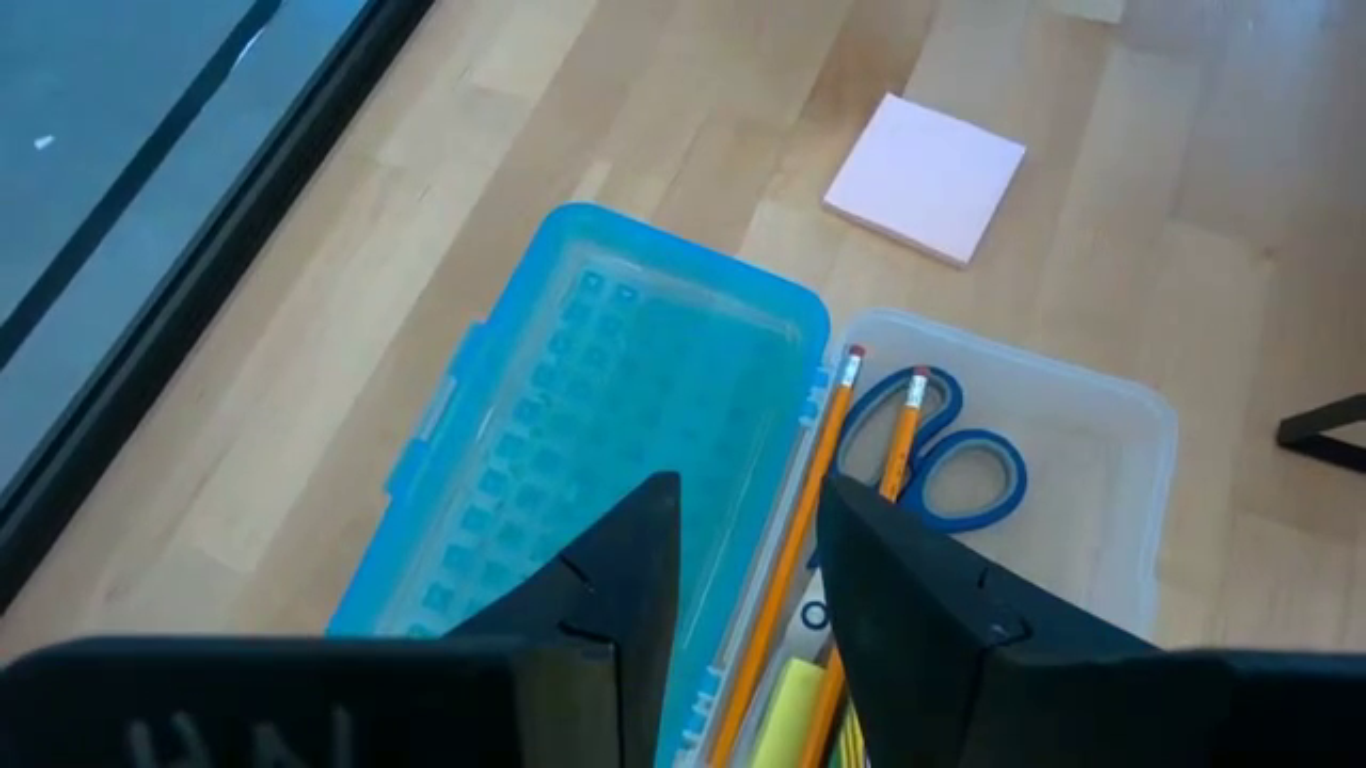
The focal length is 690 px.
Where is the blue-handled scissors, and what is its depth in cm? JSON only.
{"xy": [935, 451], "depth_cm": 29.1}
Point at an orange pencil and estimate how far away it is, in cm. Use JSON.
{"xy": [784, 568], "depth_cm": 27.7}
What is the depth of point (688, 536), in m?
0.292
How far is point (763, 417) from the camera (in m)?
0.307
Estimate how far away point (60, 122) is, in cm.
146.0
